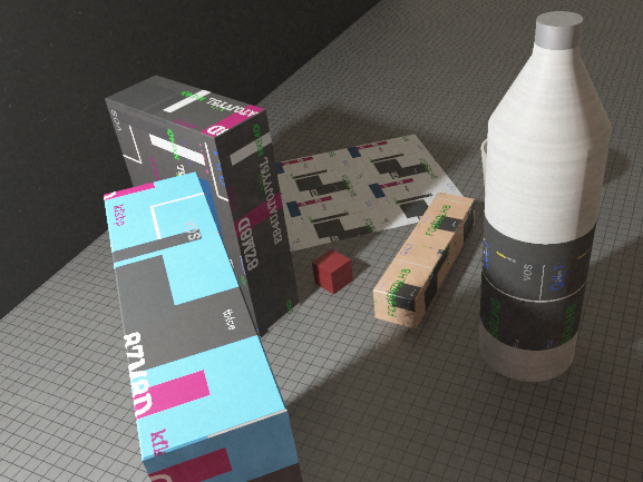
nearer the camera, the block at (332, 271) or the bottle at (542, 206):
the bottle
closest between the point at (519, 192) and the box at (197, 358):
the box at (197, 358)
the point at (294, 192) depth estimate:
35 in
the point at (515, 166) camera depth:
19 in
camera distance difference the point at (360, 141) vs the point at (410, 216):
6 in
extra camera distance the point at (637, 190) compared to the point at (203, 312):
19 in
